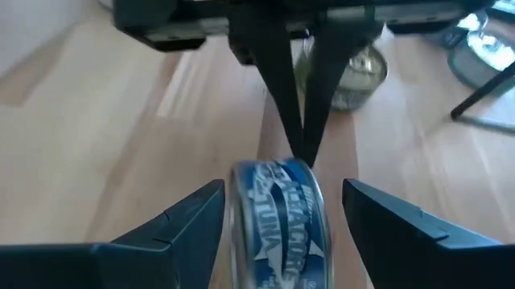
In the wrist camera view, aligning the jaws with the tin near column 282, row 257 takes a move of 0.4 centimetres left and 1.6 centimetres down.
